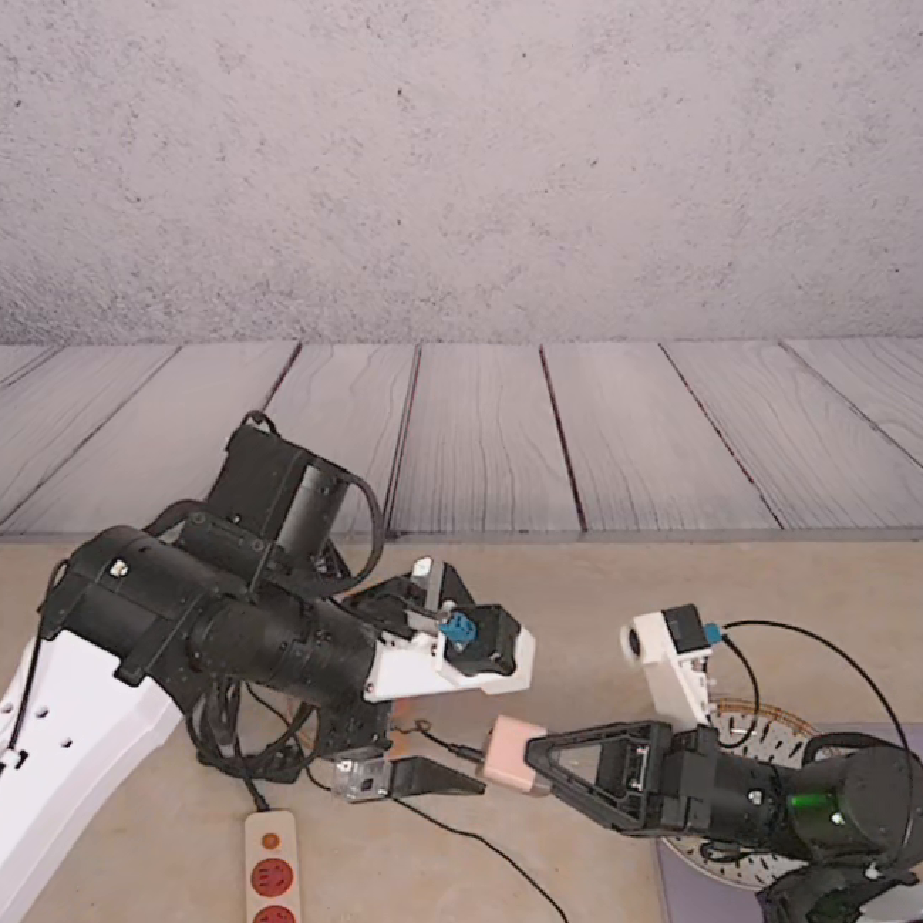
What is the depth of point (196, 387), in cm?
111.7
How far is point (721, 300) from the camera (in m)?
1.042
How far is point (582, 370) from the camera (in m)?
1.102
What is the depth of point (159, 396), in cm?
112.1
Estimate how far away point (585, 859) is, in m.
0.968
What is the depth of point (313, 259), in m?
1.010
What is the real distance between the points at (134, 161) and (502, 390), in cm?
41.7
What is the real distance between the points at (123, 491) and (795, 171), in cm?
76.1
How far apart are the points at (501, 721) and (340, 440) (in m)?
0.581
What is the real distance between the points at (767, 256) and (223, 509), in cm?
69.9
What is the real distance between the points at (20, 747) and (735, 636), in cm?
44.9
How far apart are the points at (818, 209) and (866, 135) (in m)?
0.070
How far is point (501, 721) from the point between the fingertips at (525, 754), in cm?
2.5
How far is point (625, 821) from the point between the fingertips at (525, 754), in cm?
7.1
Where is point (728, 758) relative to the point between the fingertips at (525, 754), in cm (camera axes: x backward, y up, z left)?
-1.0, -0.4, -12.7
